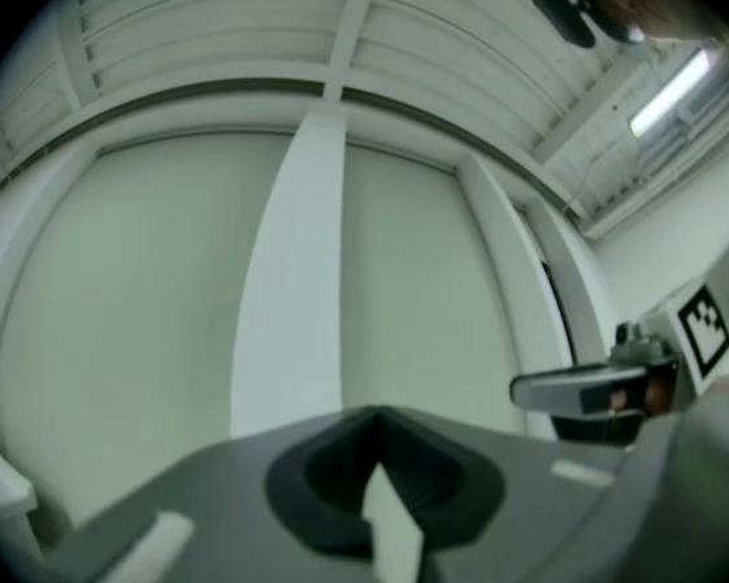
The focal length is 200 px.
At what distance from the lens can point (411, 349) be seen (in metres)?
0.57

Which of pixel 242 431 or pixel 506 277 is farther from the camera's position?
pixel 506 277

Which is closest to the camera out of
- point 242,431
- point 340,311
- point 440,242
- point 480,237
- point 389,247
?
point 242,431

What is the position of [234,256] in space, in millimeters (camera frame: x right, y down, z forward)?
(-385, -109, 534)

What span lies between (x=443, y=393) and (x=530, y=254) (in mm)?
711

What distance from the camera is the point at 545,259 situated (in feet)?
3.94

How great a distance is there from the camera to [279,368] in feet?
1.05

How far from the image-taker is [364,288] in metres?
0.63

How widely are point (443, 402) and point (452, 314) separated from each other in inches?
12.24

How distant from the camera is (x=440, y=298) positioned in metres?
0.69

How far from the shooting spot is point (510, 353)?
0.68 m

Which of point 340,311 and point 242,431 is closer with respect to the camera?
point 242,431

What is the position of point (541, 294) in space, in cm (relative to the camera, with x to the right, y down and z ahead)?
(71.7, -0.2, 63.4)

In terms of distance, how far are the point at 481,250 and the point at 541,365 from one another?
0.61m

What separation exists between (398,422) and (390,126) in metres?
1.33

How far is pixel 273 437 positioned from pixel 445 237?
94.9 centimetres

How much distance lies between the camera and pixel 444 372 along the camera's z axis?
56.8 centimetres

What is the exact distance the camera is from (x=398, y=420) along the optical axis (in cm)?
7.9

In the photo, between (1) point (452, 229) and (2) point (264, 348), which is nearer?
(2) point (264, 348)

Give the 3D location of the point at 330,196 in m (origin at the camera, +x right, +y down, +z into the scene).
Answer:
(-0.099, -0.275, 0.546)

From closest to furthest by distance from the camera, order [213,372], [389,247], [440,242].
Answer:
[213,372]
[389,247]
[440,242]

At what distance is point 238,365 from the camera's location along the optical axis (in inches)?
11.94

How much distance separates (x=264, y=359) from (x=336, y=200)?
45.3 centimetres
